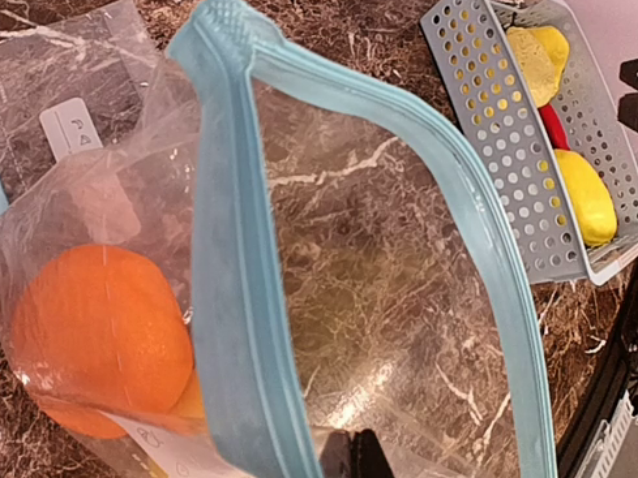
**distance from camera to the point at (418, 447)? Measure in centimeters.**
Approx. 28.6 cm.

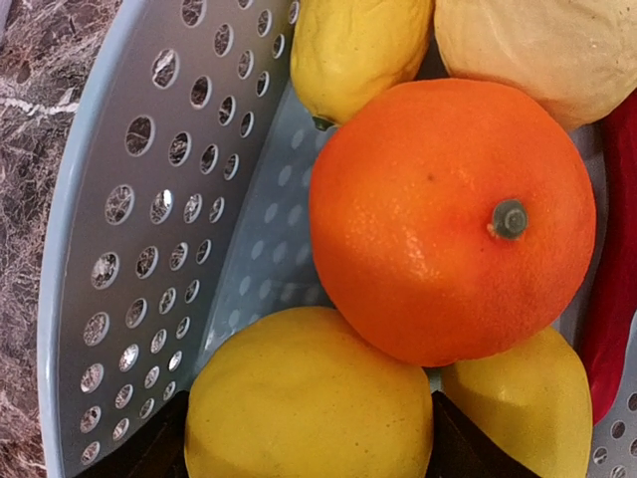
**distance from camera to the point at (90, 175)? Measure in centimeters.**
Approx. 5.2 cm.

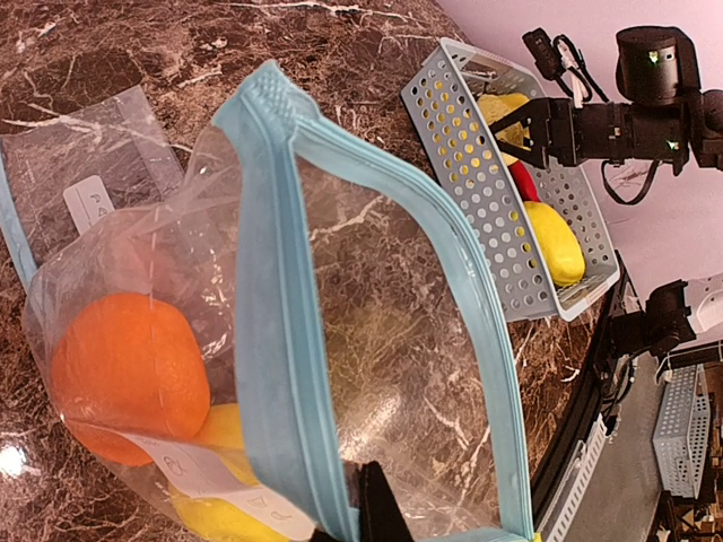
**distance from camera to the point at (476, 120)? Measure in centimeters.**
Approx. 32.1 cm.

